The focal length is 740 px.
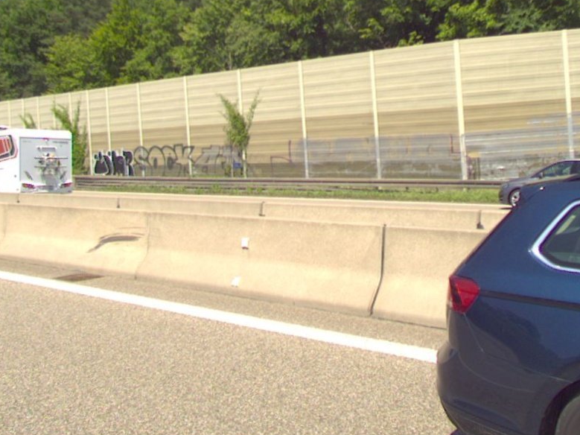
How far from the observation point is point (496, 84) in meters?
28.4

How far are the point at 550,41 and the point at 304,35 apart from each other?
1779 cm

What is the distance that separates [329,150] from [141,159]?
13.3 m

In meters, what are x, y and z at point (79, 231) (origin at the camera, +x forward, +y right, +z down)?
(10.20, -2.87, 0.18)

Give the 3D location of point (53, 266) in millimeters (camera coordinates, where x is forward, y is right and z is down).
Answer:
(10267, -3230, 640)

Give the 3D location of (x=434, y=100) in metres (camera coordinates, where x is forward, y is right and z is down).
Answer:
(29.46, 5.80, -4.58)

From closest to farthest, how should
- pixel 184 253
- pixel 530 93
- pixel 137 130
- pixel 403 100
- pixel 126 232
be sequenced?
pixel 184 253, pixel 126 232, pixel 530 93, pixel 403 100, pixel 137 130

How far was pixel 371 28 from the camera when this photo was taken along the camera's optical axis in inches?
1393

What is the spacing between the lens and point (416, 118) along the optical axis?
30014 millimetres

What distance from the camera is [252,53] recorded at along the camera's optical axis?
3792cm

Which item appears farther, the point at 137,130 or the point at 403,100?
the point at 137,130

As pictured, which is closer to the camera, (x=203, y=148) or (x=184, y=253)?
(x=184, y=253)

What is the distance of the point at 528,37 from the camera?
28.0 meters

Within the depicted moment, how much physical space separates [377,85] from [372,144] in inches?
97.4

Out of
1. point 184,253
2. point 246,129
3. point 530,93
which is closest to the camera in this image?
point 184,253

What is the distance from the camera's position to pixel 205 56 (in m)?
51.5

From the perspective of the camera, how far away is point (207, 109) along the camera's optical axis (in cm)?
3798

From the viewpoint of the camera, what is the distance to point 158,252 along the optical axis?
9033mm

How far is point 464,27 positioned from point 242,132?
1182cm

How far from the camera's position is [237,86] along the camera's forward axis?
36378 millimetres

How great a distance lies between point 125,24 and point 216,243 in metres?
56.0

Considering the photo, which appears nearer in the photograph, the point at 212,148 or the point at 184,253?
the point at 184,253

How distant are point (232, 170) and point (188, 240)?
2637 cm
